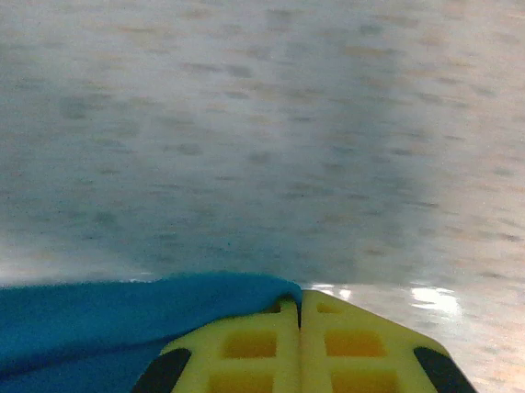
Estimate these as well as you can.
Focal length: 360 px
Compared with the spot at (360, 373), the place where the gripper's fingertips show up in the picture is higher.
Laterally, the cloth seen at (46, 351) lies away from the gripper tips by 0.07 m to the left.
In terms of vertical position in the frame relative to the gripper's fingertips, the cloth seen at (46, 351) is further down.
